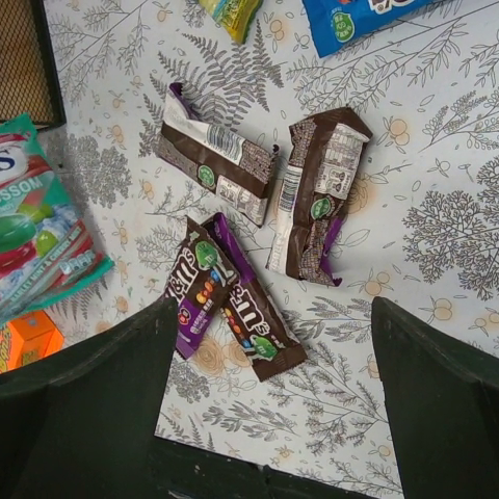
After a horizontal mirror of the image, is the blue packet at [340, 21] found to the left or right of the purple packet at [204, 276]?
left
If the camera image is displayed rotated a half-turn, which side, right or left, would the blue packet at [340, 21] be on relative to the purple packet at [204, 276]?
left
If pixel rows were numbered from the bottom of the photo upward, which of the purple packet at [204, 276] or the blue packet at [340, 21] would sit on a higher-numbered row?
the blue packet
